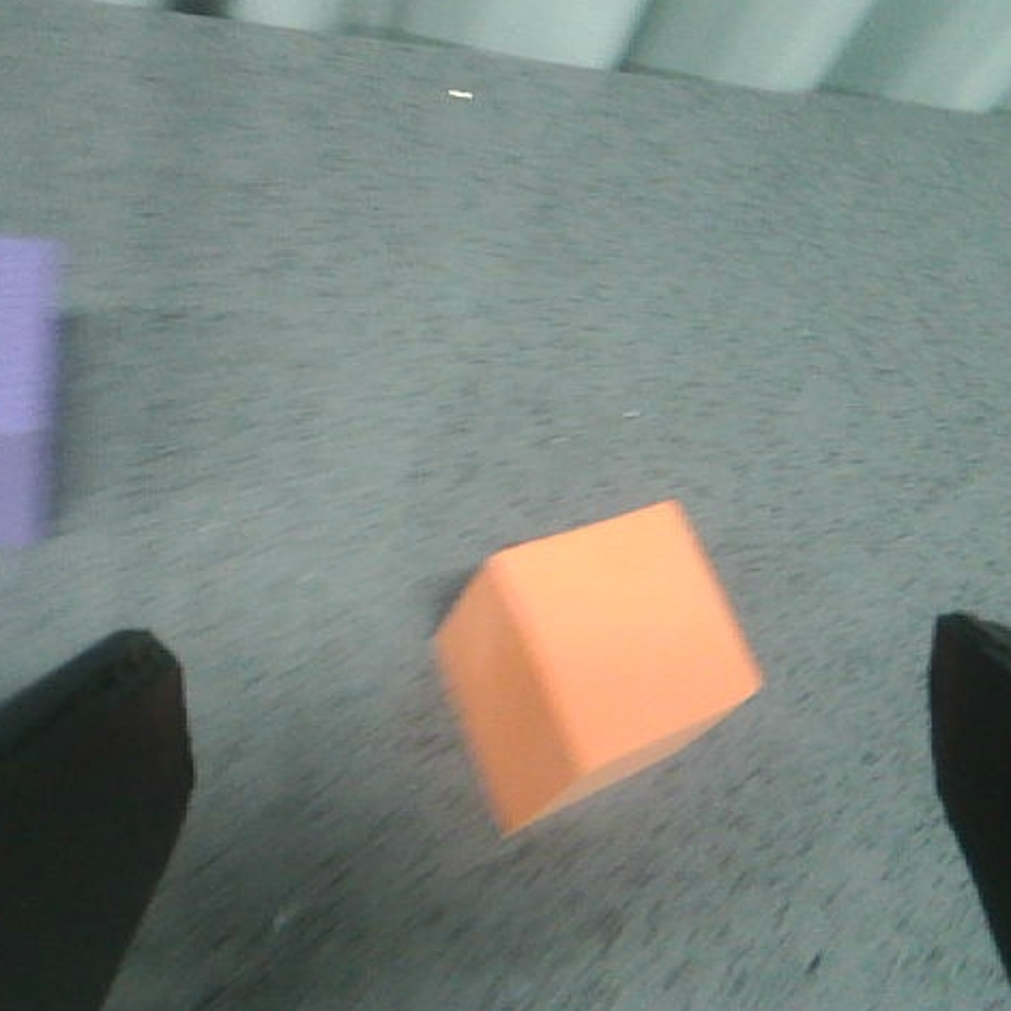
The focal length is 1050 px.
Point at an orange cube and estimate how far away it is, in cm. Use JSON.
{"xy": [593, 651], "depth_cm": 26.6}
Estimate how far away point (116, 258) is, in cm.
35.1
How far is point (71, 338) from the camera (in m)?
0.329
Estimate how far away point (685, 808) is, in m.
0.318
